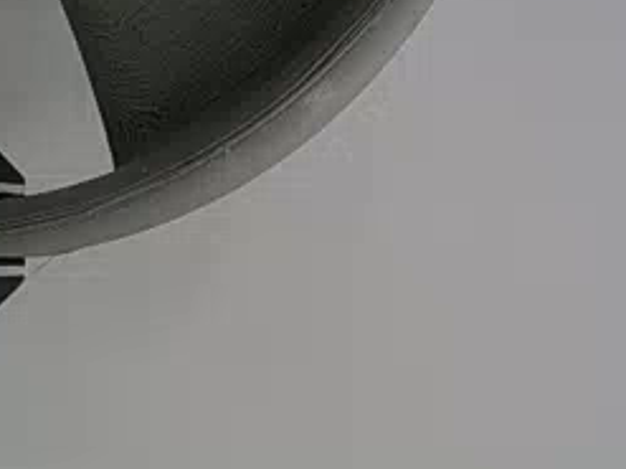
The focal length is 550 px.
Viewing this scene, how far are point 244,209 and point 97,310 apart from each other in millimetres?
91

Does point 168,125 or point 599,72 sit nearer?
point 168,125

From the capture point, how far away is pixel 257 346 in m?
0.276

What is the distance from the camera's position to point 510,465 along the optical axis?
0.294 metres

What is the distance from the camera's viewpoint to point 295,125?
11.9cm

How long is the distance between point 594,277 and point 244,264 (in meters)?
0.174

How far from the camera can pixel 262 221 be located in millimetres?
272

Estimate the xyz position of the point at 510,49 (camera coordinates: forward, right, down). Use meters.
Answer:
(0.278, 0.095, -0.090)

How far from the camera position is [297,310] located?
277 millimetres

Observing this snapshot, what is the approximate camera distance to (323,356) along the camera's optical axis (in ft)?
0.918

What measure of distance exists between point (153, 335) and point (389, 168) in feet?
0.474

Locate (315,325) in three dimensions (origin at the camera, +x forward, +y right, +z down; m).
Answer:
(0.278, 0.000, 0.046)

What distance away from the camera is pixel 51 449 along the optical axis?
0.269 metres

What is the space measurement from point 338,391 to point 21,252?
19.4 cm

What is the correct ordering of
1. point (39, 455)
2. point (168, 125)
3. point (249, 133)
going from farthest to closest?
point (39, 455) → point (168, 125) → point (249, 133)

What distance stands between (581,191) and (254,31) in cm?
21.0

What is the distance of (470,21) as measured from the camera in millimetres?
275

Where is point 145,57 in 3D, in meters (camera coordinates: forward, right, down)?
(0.137, -0.043, -0.046)

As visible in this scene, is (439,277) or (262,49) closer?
(262,49)

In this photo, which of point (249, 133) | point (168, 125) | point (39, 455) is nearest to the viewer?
point (249, 133)

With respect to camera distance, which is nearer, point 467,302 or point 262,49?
point 262,49

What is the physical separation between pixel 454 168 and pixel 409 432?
13.5cm

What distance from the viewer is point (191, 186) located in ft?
0.390
